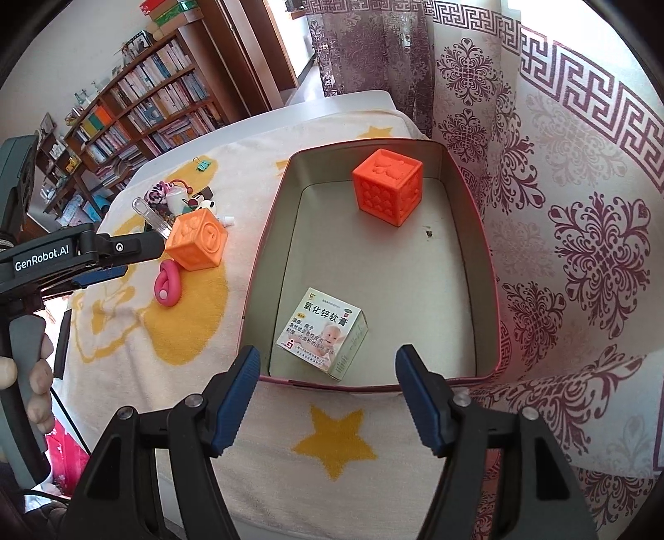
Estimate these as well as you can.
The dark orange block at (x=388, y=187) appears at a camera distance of 21.2 centimetres.
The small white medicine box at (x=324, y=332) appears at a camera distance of 17.0 centimetres.
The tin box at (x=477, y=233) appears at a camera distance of 17.7 centimetres.
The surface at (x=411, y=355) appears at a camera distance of 10.0 centimetres.
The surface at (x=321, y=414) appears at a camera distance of 18.6 centimetres.
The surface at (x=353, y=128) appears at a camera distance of 36.6 centimetres.
